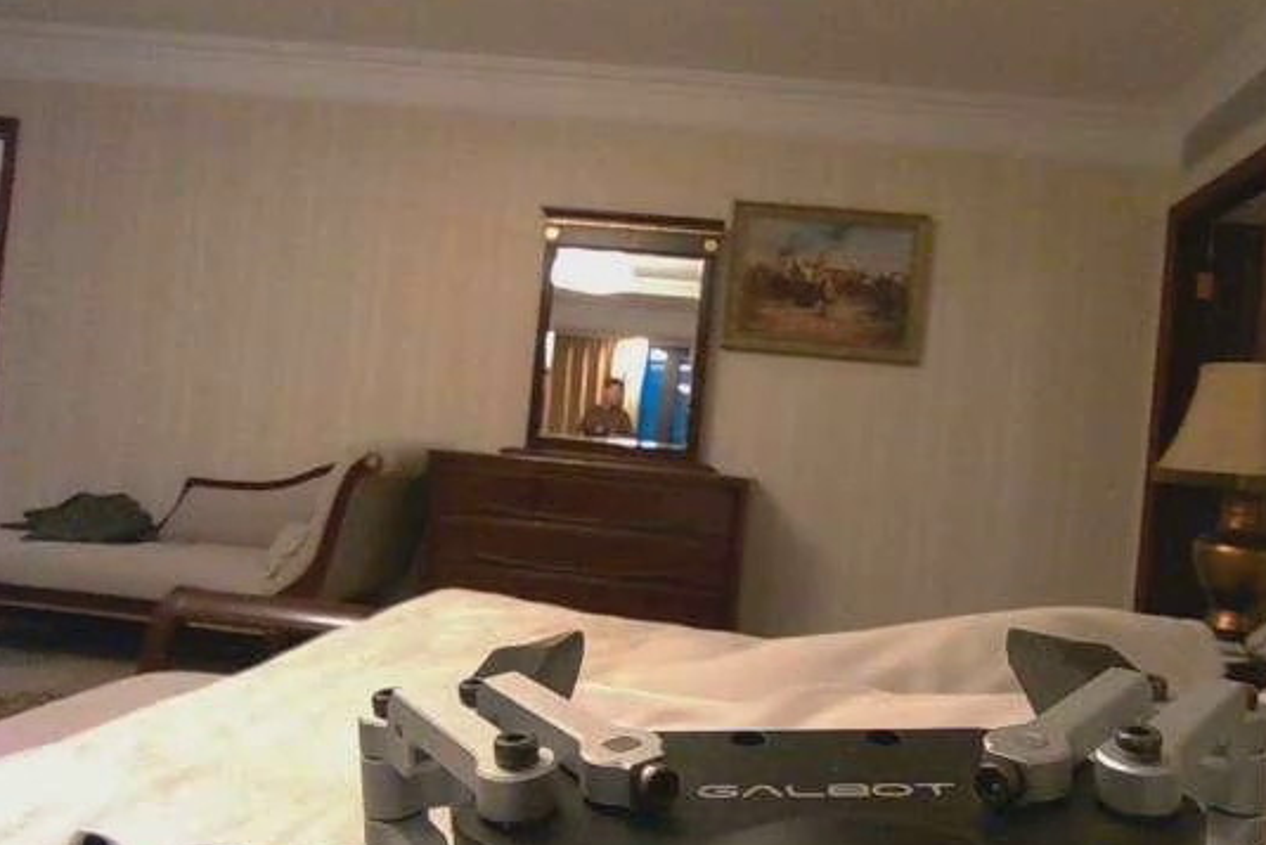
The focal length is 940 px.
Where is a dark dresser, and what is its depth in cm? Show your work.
Position in the image: (604, 536)
Edges: (429, 517), (740, 552)
Apparent span = √((740 - 429)² + (552 - 517)²) = 313 px
True span ≈ 109.0 cm
Depth = focal length · true span / apparent span = 940 · 109.0 / 313 = 327.3 cm
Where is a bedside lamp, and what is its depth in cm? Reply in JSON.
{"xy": [1245, 441], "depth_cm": 225.6}
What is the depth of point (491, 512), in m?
3.25
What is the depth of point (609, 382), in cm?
367.1
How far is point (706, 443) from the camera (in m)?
3.67
